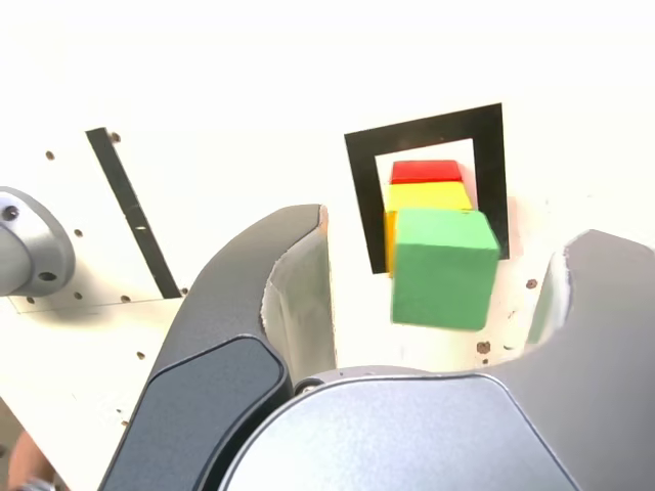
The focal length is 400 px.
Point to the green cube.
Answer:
(443, 269)

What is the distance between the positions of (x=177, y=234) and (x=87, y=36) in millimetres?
149

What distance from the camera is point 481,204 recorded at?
264mm

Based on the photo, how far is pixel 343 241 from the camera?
29.6 cm

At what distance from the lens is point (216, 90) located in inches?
10.40

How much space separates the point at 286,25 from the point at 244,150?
0.08m

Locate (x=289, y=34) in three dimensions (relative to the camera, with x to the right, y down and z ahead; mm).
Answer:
(-21, -128, 241)

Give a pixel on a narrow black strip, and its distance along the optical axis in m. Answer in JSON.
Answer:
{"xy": [130, 212], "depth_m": 0.320}

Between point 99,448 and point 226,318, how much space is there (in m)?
0.53

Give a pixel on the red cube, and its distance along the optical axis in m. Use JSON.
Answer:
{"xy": [426, 171], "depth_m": 0.236}

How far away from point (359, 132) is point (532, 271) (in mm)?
154

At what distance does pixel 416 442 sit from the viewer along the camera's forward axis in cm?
5.1

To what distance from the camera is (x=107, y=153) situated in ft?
0.99

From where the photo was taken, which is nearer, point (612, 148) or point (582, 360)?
point (582, 360)

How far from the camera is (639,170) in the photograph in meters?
0.24

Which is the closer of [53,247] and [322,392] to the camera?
[322,392]

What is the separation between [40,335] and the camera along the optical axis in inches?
16.13

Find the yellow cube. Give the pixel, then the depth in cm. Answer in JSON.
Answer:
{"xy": [424, 196], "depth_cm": 20.5}

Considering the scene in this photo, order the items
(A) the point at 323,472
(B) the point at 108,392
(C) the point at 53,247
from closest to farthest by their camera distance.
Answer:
1. (A) the point at 323,472
2. (C) the point at 53,247
3. (B) the point at 108,392

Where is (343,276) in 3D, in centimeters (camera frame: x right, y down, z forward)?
(1.5, 2.4, 30.9)

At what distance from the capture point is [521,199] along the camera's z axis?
258 millimetres
